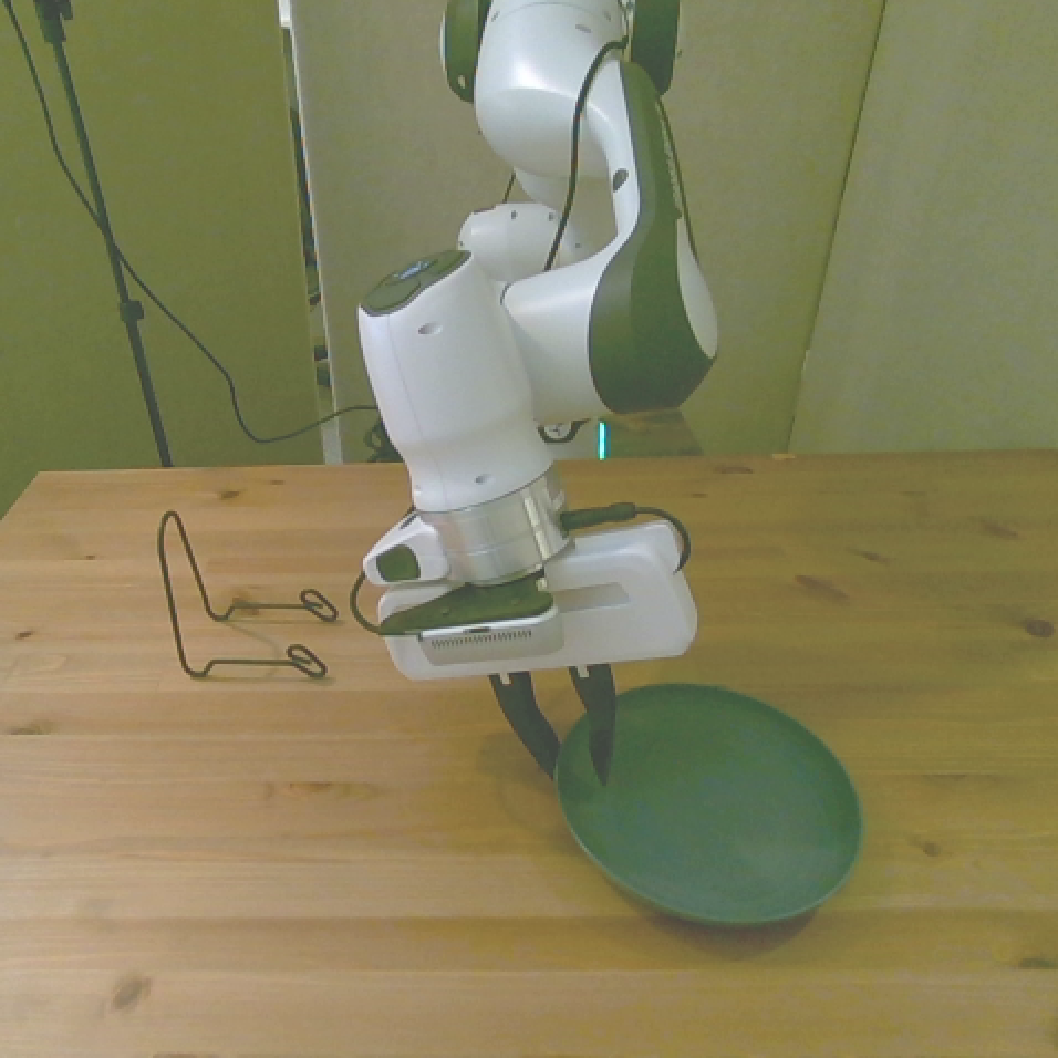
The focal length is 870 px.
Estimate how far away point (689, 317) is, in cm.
47.5
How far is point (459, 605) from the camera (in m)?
0.55
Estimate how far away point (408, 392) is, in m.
0.47
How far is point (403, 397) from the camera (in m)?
0.47
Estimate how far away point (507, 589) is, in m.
0.51
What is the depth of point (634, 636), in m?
0.51
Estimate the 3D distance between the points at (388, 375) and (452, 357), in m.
0.04
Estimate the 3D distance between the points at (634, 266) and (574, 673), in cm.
24.5
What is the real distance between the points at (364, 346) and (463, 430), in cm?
7.3
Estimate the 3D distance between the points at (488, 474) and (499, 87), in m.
0.30
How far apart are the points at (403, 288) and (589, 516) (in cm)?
16.5
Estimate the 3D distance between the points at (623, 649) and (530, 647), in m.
0.06
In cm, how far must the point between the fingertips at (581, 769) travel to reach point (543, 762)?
2.7
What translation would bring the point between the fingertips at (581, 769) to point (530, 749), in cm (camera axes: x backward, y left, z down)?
0.5, 3.5, -1.5
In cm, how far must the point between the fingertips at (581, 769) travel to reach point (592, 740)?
3.9
